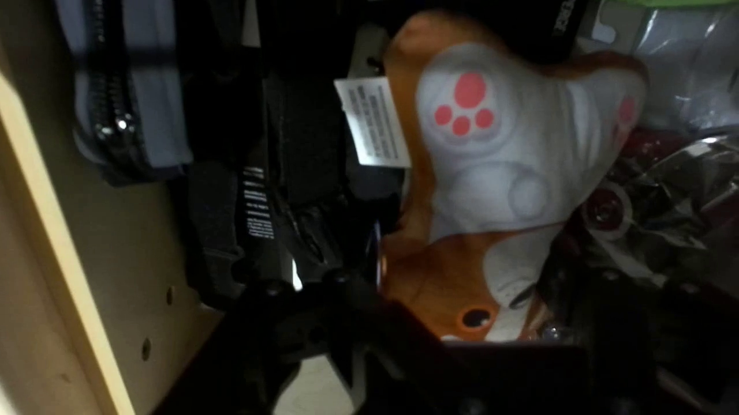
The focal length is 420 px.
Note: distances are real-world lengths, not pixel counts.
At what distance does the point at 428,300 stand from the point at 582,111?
0.08m

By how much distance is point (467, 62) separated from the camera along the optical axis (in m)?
0.12

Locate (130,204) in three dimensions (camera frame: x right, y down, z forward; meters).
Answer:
(-0.090, -0.001, 0.158)

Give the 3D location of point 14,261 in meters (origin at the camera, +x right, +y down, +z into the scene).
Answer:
(-0.099, 0.015, 0.117)

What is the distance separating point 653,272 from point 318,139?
0.501 feet

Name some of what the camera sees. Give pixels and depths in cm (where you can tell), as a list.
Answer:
- clear plastic packaging [682,190]
- plush toy [508,149]: 12.9 cm
- white tag [375,123]

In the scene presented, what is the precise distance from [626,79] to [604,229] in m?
0.07

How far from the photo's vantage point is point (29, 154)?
0.11 meters

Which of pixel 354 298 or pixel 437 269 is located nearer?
pixel 354 298

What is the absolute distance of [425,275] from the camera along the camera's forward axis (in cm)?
14.2

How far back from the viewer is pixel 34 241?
122 millimetres

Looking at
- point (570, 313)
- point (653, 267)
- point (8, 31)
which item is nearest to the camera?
point (8, 31)

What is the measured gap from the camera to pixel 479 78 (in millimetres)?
123

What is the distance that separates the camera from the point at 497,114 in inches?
4.93

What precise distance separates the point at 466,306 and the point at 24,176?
0.442 feet

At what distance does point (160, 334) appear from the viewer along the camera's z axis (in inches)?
7.39

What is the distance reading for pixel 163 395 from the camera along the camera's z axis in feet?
0.62
